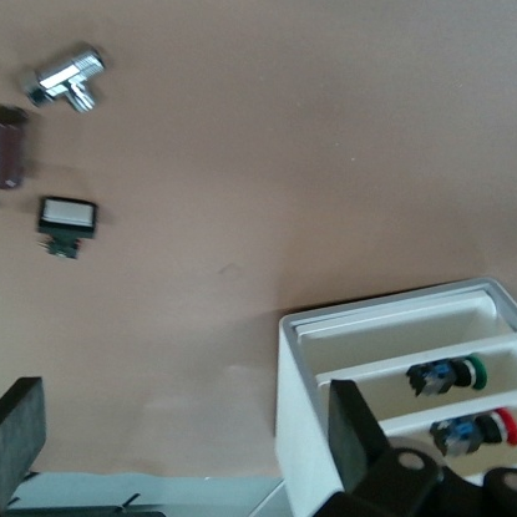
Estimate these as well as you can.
The gripper needs to line up with the red button near column 475, row 430; what side-to-side move does that take? Reply in plain English.
For the red button near column 475, row 430: 27.2 cm to the right.
What forward distance along the gripper's pointing direction separates the fingertips from the red button near column 475, row 430? Tell me briefly.
The red button near column 475, row 430 is 30.8 cm ahead.
How much higher or lower than the tool line is the red button near column 475, row 430, as seen by the wrist camera? Tell me briefly.
Around 17.6 cm down, I think.
